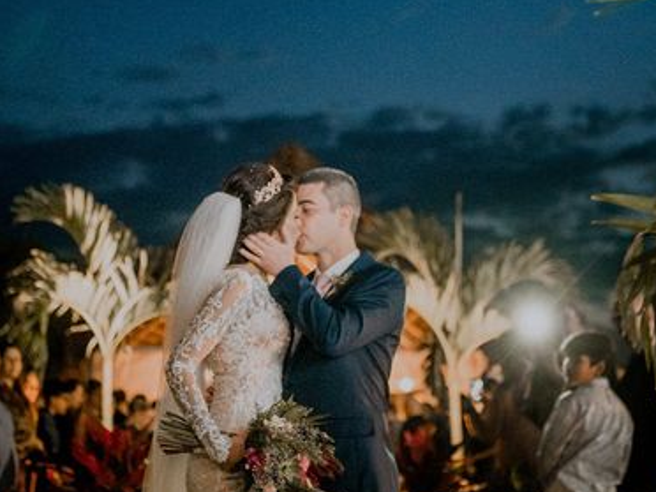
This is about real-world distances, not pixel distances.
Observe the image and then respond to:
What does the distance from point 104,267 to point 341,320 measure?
8.31m

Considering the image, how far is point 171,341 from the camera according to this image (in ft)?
17.2

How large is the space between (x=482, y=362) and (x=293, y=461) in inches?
436

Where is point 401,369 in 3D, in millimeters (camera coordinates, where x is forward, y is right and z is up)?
(22258, 1293, -2184)

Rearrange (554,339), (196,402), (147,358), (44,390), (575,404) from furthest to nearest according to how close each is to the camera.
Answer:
(147,358) > (44,390) > (554,339) > (575,404) > (196,402)

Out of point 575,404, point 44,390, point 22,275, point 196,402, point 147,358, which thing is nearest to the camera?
point 196,402

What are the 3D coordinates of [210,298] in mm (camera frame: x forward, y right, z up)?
(4935, -466, -210)

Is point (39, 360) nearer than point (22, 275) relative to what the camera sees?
No

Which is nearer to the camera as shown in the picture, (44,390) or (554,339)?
(554,339)

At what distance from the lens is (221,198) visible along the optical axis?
524 centimetres

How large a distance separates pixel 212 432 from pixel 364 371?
2.35 feet

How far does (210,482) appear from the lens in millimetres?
4952

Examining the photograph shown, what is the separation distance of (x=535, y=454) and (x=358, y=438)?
4686 mm

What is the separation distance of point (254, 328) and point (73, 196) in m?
8.49

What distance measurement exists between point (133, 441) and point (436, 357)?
8.37m

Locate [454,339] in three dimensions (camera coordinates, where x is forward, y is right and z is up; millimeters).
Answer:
(12830, 1286, -952)

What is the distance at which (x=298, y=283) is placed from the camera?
16.3 ft

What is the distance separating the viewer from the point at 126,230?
13.8 metres

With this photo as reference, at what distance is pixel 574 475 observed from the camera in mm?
7734

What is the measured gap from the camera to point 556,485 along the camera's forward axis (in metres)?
7.79

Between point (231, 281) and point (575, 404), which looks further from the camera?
point (575, 404)

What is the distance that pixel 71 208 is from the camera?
13.1 metres

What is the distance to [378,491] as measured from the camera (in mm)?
4968
